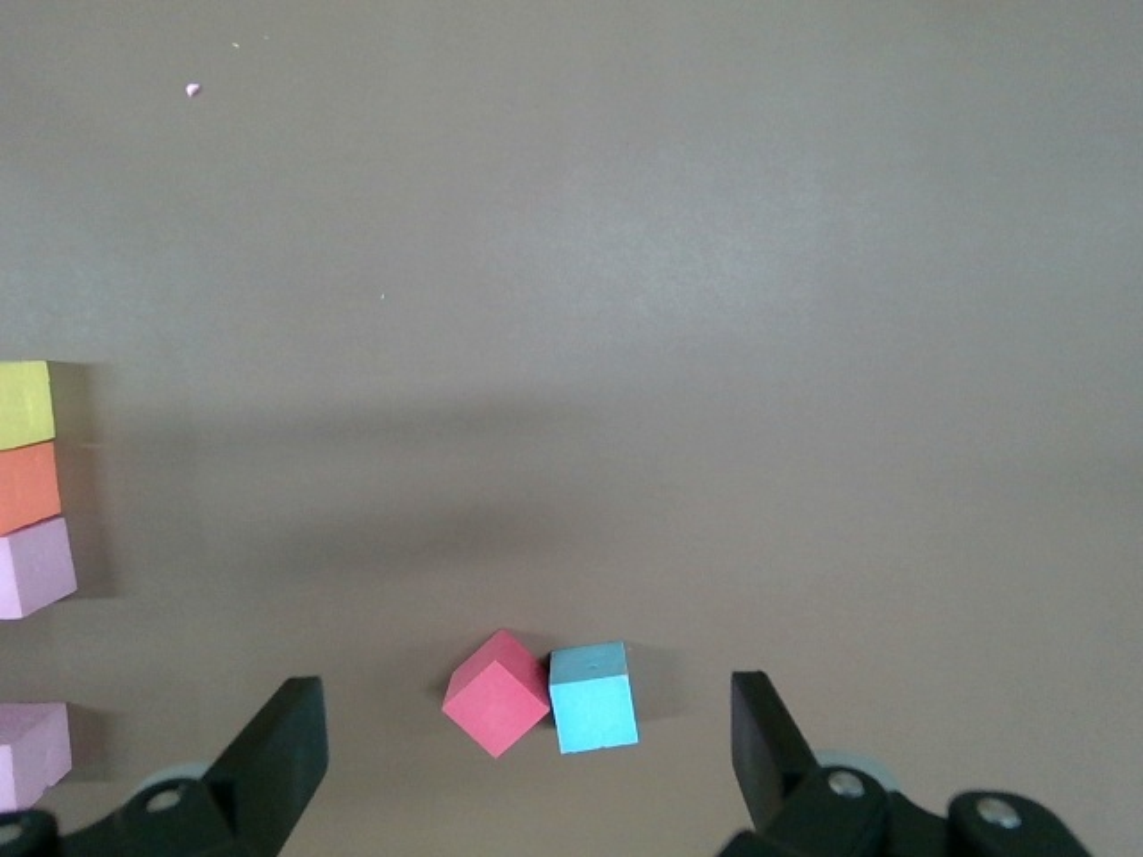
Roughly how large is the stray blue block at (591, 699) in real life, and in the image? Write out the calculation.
Physical size ≈ 7.7 cm
Edge pixels: (584, 647), (599, 748)
Size in pixels = √((599 - 584)² + (748 - 647)²) = 102 px
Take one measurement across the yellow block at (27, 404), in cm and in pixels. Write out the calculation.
Physical size ≈ 6.1 cm
Edge pixels: (27, 363), (27, 443)
Size in pixels = 443 - 363 = 80 px
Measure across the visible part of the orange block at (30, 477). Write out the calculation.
Physical size ≈ 5.9 cm
Edge pixels: (30, 447), (30, 524)
Size in pixels = 524 - 447 = 77 px
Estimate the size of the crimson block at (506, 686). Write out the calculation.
Physical size ≈ 7.6 cm
Edge pixels: (464, 729), (534, 658)
Size in pixels = √((534 - 464)² + (729 - 658)²) = 100 px
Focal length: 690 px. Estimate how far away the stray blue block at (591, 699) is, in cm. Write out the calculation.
Depth = focal length · physical size / size in pixels = 690 · 7.7 / 102 = 52.1 cm
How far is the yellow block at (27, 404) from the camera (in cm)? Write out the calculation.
Depth = focal length · physical size / size in pixels = 690 · 6.1 / 80 = 52.6 cm
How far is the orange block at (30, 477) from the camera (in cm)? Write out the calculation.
Depth = focal length · physical size / size in pixels = 690 · 5.9 / 77 = 52.9 cm
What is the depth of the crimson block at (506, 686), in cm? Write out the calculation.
Depth = focal length · physical size / size in pixels = 690 · 7.6 / 100 = 52.4 cm
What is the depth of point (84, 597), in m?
0.57
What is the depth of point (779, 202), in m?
0.53
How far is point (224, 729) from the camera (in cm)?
58.9
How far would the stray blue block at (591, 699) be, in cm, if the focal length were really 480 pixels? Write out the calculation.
Depth = focal length · physical size / size in pixels = 480 · 7.7 / 102 = 36.2 cm
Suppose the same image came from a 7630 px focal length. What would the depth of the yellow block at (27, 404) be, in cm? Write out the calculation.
Depth = focal length · physical size / size in pixels = 7630 · 6.1 / 80 = 581.8 cm
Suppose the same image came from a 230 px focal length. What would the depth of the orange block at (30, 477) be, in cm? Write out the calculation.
Depth = focal length · physical size / size in pixels = 230 · 5.9 / 77 = 17.6 cm
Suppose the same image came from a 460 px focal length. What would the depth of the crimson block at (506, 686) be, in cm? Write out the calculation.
Depth = focal length · physical size / size in pixels = 460 · 7.6 / 100 = 35.0 cm
